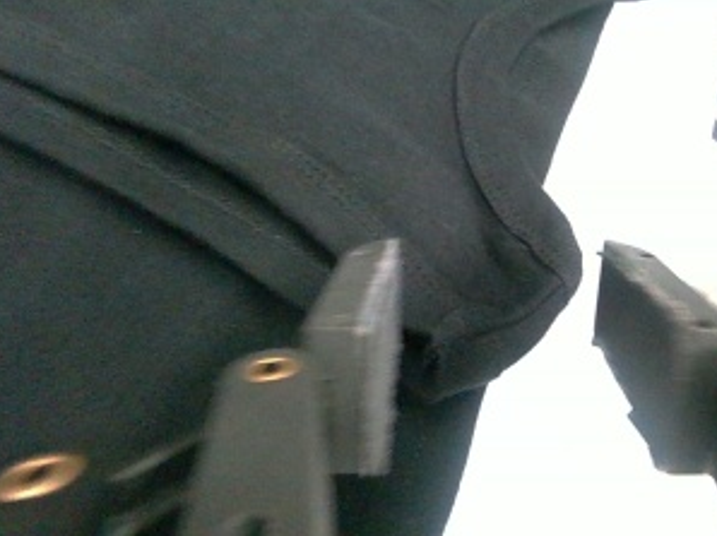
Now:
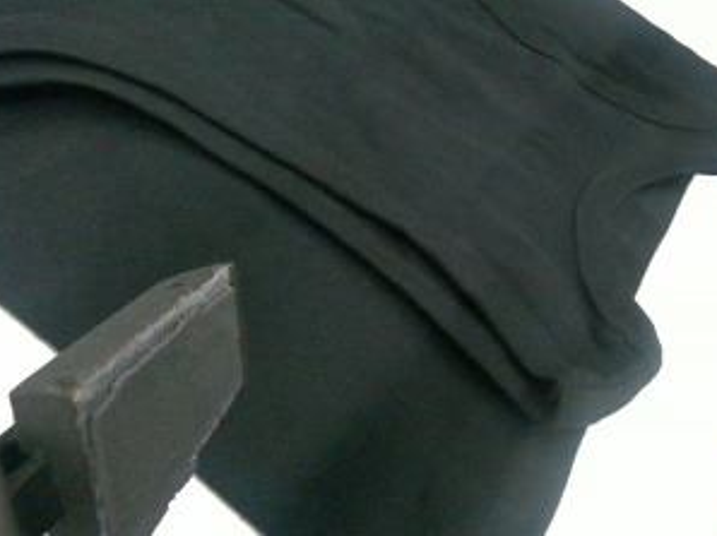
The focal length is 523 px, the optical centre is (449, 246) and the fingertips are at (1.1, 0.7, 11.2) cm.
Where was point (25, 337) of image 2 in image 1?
out of view
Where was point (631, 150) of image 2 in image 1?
out of view
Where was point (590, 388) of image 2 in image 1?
[482, 333]
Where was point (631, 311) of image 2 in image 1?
[539, 206]
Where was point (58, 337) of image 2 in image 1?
out of view
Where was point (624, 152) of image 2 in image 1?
out of view
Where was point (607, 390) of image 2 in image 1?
[507, 330]
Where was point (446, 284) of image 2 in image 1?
[264, 212]
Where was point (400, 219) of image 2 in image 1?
[174, 123]
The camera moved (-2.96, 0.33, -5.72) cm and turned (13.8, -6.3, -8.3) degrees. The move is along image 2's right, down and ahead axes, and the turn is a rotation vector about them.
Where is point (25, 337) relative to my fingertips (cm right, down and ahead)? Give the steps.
Match in image 1: out of view, so can't triangulate
Estimated depth ~ 13.5 cm
Right of the camera ~ -11.1 cm
Down from the camera ~ 2.4 cm
From the fingertips = (right, down, depth) - fingertips = (-11.1, 2.4, 13.5) - (1.1, 0.7, 11.2) = (-12.2, 1.7, 2.3) cm
Is that point where the fingertips would close? no
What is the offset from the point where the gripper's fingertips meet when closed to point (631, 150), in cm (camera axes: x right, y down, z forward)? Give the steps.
Match in image 1: out of view, so can't triangulate
Estimated depth ~ 26.5 cm
Right of the camera = (x - centre x) * depth / focal length = (631 - 449) * 26.5 / 523 = 9.2 cm
Down from the camera = (y - centre y) * depth / focal length = (150 - 246) * 26.5 / 523 = -4.9 cm
From the fingertips = (right, down, depth) - fingertips = (9.2, -4.9, 26.5) - (1.1, 0.7, 11.2) = (8.1, -5.6, 15.3) cm
Is that point where the fingertips would close? no
